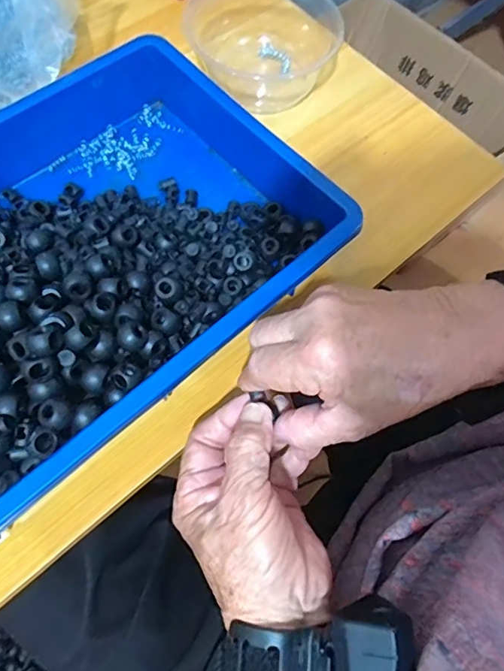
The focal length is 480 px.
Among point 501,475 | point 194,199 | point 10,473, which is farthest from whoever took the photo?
point 194,199

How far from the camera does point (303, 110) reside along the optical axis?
44.4 centimetres

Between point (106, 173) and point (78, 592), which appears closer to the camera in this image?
point (78, 592)

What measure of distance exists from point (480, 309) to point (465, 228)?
83.0 cm

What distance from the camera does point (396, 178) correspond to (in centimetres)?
42.2

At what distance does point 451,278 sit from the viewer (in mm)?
954

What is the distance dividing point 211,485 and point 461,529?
0.479 feet

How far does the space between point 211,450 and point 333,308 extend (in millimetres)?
122

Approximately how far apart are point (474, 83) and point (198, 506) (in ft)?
3.210

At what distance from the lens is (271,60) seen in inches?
18.06

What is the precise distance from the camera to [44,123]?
0.406 metres

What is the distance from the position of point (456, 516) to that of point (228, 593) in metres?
0.135

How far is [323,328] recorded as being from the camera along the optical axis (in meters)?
0.240

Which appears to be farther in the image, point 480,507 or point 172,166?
point 172,166

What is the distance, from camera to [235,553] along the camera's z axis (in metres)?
0.251

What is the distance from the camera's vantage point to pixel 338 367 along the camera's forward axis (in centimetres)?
23.7

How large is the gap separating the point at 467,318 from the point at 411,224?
0.174m

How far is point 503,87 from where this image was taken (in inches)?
34.12

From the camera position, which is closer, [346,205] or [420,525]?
[420,525]

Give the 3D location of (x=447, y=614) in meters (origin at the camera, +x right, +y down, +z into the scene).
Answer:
(0.086, 0.122, 0.214)

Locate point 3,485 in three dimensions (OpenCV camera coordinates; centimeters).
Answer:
(-13.0, 7.8, 26.0)

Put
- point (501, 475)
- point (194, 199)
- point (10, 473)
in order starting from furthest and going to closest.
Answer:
point (194, 199) → point (501, 475) → point (10, 473)

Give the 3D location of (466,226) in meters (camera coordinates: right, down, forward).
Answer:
(0.460, -0.234, 0.996)
